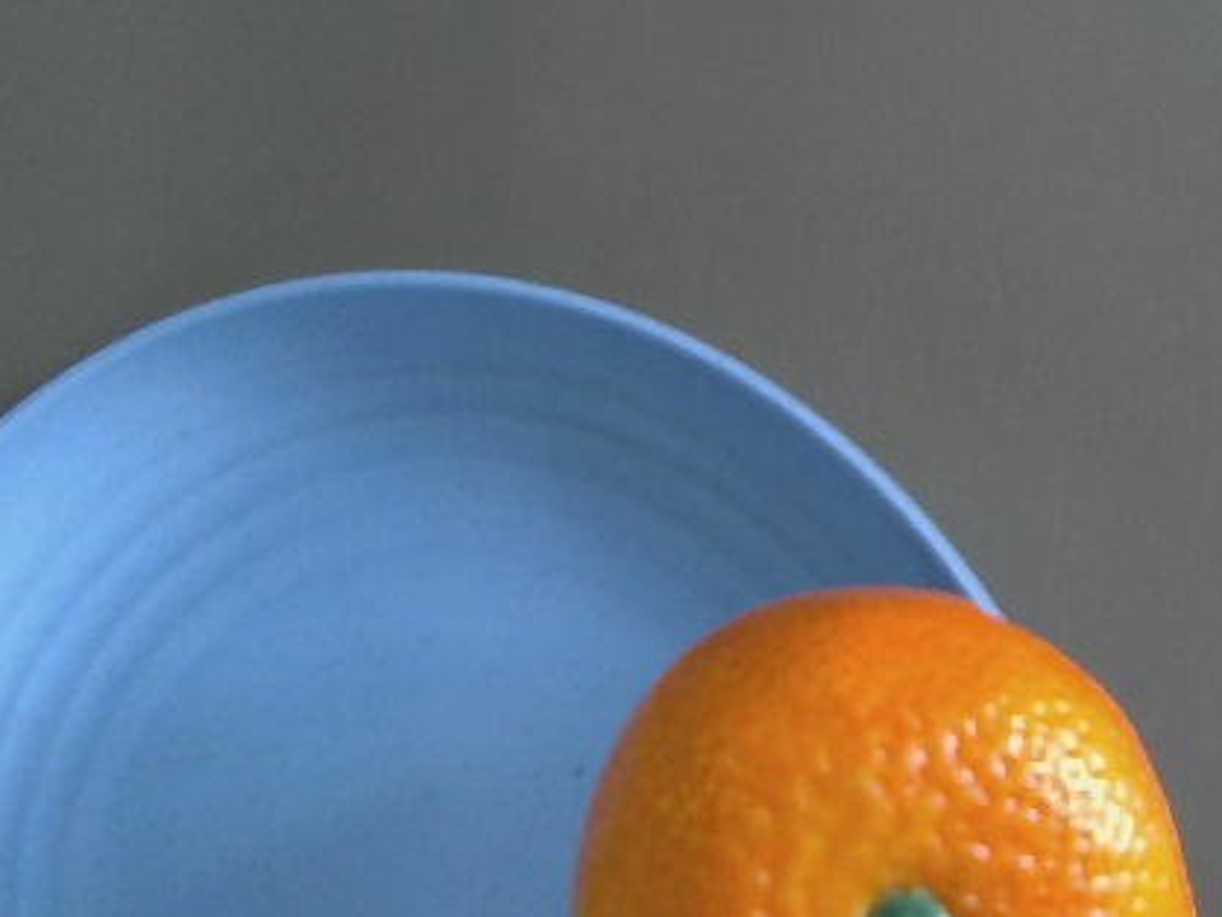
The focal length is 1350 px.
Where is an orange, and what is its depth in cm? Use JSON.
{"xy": [880, 821], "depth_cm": 12.4}
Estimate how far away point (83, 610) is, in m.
0.24
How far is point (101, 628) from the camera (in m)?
0.24
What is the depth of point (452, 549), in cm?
23.8
